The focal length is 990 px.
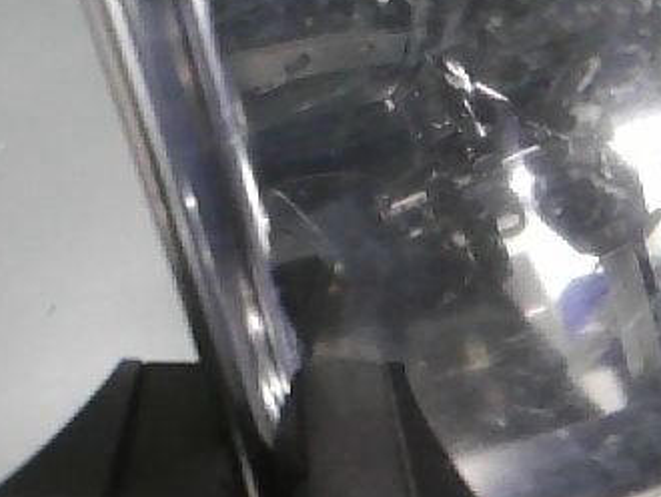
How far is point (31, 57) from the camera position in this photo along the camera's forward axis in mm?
1124

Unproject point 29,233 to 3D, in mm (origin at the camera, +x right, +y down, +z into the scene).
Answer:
(-335, -16, 1077)

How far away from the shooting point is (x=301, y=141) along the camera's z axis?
0.519 ft

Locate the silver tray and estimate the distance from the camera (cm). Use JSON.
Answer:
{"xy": [525, 81], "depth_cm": 16.7}

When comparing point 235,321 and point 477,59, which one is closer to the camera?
point 235,321

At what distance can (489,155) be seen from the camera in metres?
0.171

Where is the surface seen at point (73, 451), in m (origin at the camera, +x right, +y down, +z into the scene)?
(-0.024, 0.019, 0.093)

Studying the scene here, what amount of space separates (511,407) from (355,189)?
0.176 ft

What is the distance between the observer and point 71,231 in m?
1.111

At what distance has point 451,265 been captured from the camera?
0.175 metres

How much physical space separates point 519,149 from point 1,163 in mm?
996

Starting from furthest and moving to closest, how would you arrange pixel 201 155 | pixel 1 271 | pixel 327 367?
pixel 1 271 > pixel 201 155 > pixel 327 367

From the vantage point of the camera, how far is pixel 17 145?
1.086 metres

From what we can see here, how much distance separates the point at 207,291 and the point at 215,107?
44 mm

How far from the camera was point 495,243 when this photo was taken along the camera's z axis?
6.97 inches

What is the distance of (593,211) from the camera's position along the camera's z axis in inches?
7.07

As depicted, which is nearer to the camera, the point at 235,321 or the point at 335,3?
the point at 235,321

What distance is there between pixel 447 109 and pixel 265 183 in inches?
1.31
